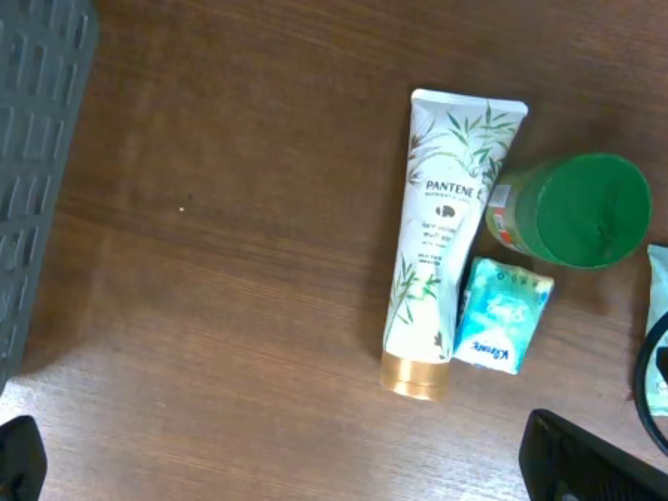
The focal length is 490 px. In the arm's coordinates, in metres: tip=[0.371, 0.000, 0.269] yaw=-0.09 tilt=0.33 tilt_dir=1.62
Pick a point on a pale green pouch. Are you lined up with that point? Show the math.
Pale green pouch: pixel (509, 291)
Where the gripper would land: (301, 265)
Error right in the picture ≈ 0.145 m
Error up in the picture ≈ -0.012 m
Picture right, in the arm's axes = (cos(yaw), sin(yaw)) = (cos(-0.09), sin(-0.09)) = (0.996, -0.090)
Picture up, in the arm's axes = (-sin(yaw), cos(yaw)) = (0.090, 0.996)
Move = error right · picture right + error up · picture up = 0.145 · (0.996, -0.090) + (-0.012) · (0.090, 0.996) = (0.143, -0.025) m
New position = tip + move = (0.371, 0.000) + (0.143, -0.025) = (0.514, -0.025) m
Distance to move = √(0.143² + (-0.025)²) = 0.145 m
Lined up (within 0.02 m)? 0.145 ≥ 0.02, so no
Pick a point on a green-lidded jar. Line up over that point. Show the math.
Green-lidded jar: pixel (568, 215)
Where the gripper would land: (301, 265)
Error right in the picture ≈ 0.153 m
Error up in the picture ≈ 0.042 m
Picture right, in the arm's axes = (cos(yaw), sin(yaw)) = (cos(-0.09), sin(-0.09)) = (0.996, -0.090)
Picture up, in the arm's axes = (-sin(yaw), cos(yaw)) = (0.090, 0.996)
Move = error right · picture right + error up · picture up = 0.153 · (0.996, -0.090) + 0.042 · (0.090, 0.996) = (0.156, 0.028) m
New position = tip + move = (0.371, 0.000) + (0.156, 0.028) = (0.527, 0.028) m
Distance to move = √(0.156² + 0.028²) = 0.158 m
Lined up before moving (within 0.02 m)? 0.158 ≥ 0.02, so no
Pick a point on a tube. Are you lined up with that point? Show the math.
Tube: pixel (465, 125)
Where the gripper would land: (301, 265)
Error right in the picture ≈ 0.109 m
Error up in the picture ≈ 0.100 m
Picture right, in the arm's axes = (cos(yaw), sin(yaw)) = (cos(-0.09), sin(-0.09)) = (0.996, -0.090)
Picture up, in the arm's axes = (-sin(yaw), cos(yaw)) = (0.090, 0.996)
Move = error right · picture right + error up · picture up = 0.109 · (0.996, -0.090) + 0.100 · (0.090, 0.996) = (0.118, 0.090) m
New position = tip + move = (0.371, 0.000) + (0.118, 0.090) = (0.489, 0.090) m
Distance to move = √(0.118² + 0.090²) = 0.148 m
Lined up (within 0.02 m)? 0.148 ≥ 0.02, so no
